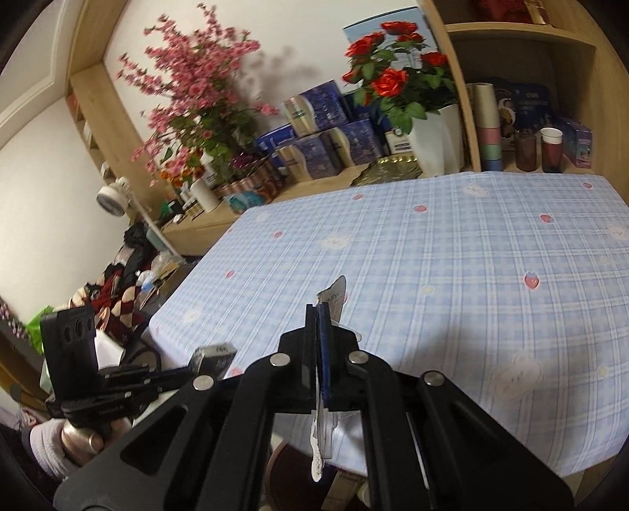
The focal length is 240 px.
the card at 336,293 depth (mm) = 150
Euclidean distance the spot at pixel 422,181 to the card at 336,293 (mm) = 492
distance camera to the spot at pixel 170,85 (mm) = 708
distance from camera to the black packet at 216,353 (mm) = 198
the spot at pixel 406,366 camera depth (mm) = 244
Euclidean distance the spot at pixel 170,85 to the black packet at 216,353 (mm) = 1088
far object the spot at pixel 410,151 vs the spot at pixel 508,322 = spot at pixel 410,151
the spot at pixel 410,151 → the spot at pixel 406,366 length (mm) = 739
